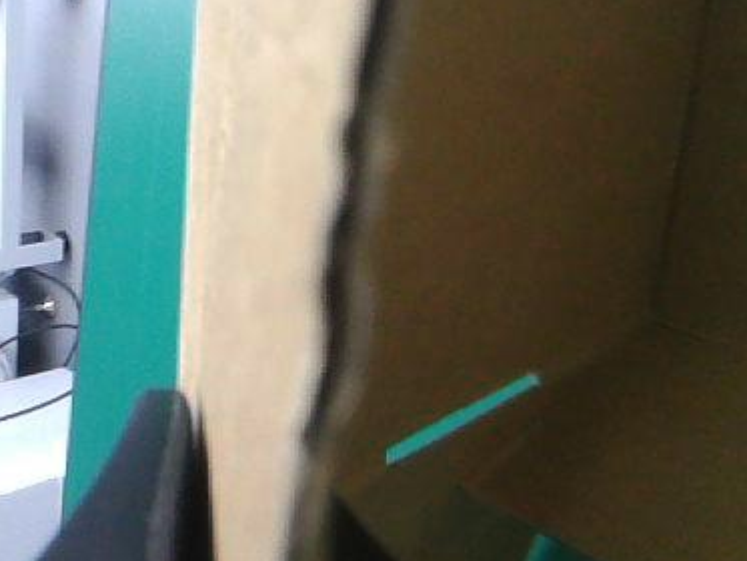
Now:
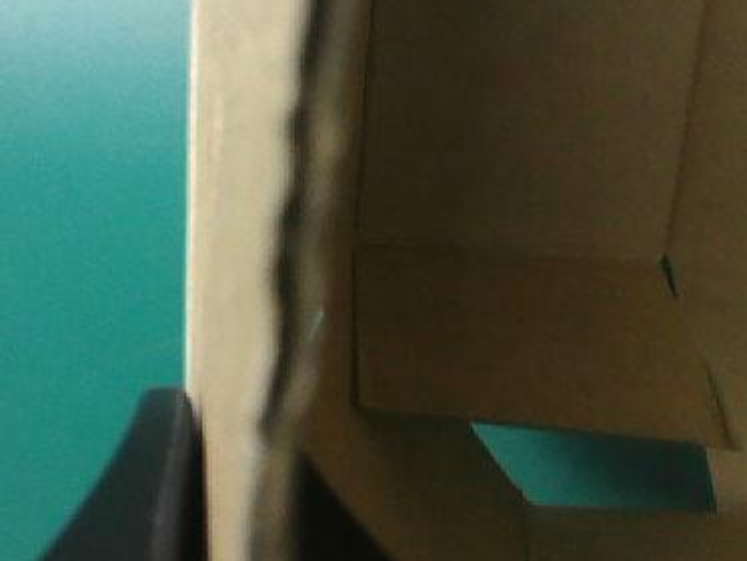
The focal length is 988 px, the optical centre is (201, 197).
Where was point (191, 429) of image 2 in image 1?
on the gripper
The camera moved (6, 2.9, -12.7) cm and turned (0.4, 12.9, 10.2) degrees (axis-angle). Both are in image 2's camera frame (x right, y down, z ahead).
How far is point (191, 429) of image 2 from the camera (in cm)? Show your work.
In image 1: it moves with the camera, so can't triangulate
Depth by eye: about 10.4 cm
